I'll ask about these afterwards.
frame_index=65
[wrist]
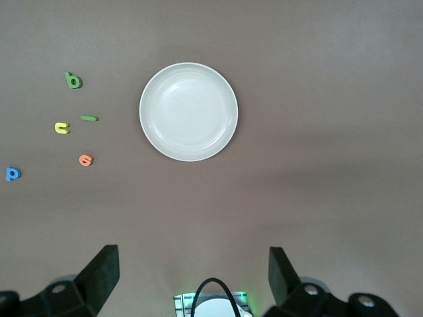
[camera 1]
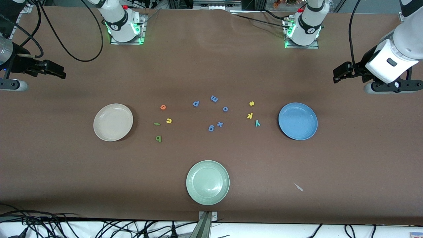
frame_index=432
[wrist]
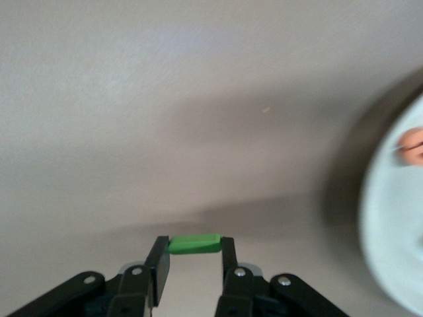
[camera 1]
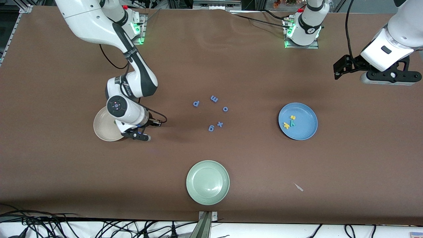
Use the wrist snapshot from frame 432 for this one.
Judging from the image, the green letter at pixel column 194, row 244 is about 3.2cm long.
